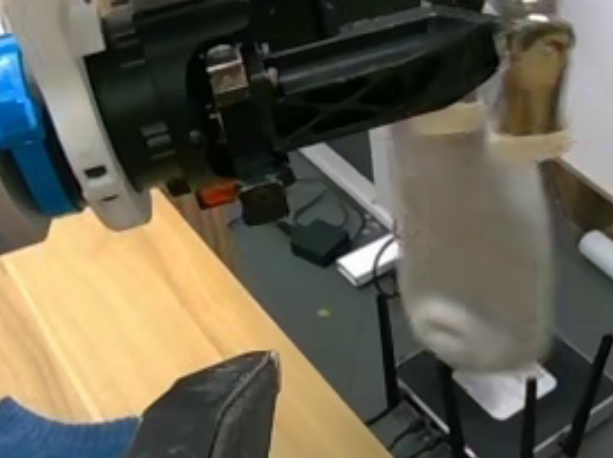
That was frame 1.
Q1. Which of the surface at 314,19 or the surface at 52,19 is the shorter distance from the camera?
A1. surface at 52,19

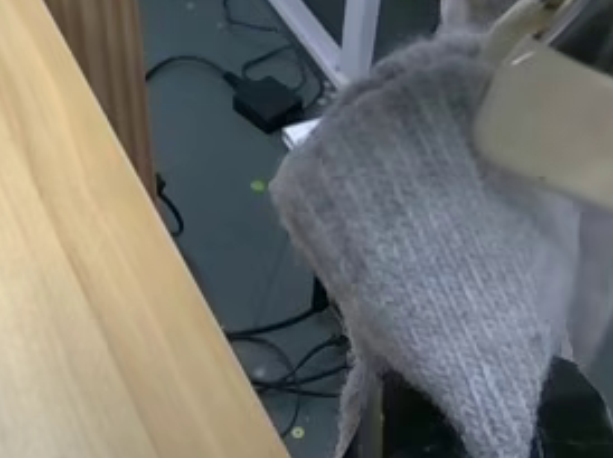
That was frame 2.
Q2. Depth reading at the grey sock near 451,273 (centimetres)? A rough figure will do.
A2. 7

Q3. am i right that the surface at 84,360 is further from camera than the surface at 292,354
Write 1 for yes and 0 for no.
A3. 0

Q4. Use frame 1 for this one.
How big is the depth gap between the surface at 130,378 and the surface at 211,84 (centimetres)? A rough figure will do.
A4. 23

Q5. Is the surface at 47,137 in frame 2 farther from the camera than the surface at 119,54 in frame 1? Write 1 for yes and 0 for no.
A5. 1

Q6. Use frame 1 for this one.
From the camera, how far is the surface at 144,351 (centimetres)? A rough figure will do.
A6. 46

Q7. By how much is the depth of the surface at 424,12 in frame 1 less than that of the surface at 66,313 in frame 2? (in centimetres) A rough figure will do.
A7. 6

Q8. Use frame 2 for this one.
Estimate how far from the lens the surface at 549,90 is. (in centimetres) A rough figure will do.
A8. 7

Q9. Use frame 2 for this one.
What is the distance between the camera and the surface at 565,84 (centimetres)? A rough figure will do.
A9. 7

